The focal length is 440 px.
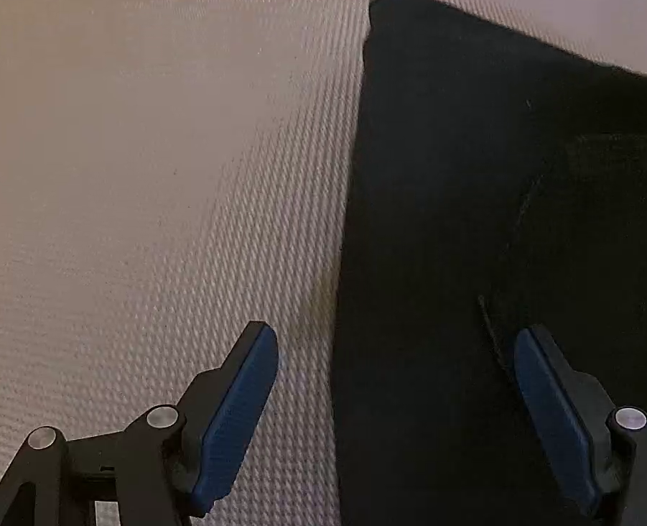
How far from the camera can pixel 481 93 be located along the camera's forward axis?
0.476 feet

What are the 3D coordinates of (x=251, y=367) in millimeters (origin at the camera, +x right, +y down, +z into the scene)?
(-17, 25, 102)

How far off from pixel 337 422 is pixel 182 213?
0.291 ft

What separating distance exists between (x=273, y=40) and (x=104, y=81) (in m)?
0.084

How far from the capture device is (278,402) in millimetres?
131

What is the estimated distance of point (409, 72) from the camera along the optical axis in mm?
151

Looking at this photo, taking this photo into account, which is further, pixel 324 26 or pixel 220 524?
pixel 324 26

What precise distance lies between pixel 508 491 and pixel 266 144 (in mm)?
144

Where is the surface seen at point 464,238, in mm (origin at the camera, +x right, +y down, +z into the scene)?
(43, -7, 131)

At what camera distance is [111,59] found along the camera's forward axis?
0.184 m

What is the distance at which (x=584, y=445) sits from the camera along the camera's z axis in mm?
65

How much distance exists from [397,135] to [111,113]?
12.4 cm

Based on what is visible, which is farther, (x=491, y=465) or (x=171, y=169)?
(x=171, y=169)

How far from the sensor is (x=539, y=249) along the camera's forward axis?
4.94 inches

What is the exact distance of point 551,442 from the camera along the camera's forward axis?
79 mm

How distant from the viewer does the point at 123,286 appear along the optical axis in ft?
0.472

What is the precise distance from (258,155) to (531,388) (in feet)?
0.404

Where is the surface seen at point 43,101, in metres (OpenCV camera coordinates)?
(-0.140, -0.072, 0.174)

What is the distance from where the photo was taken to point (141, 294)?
143 mm

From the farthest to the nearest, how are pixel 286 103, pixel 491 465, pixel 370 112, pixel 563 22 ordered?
1. pixel 563 22
2. pixel 286 103
3. pixel 370 112
4. pixel 491 465

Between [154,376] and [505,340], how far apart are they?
4.27 inches

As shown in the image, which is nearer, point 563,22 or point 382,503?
point 382,503

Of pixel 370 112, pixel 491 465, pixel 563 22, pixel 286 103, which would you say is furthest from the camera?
pixel 563 22
